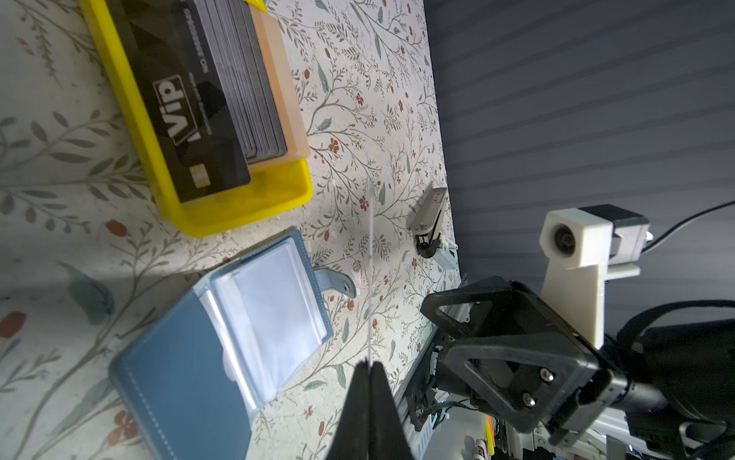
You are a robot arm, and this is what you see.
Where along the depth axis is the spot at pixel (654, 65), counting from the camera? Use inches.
Close to 17.5 inches.
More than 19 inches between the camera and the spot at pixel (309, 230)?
no
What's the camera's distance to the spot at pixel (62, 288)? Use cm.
11.6 centimetres or so.
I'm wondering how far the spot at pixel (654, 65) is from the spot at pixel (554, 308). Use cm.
About 53.8 centimetres apart.
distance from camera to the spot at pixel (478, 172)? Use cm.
About 62.9 centimetres from the camera.
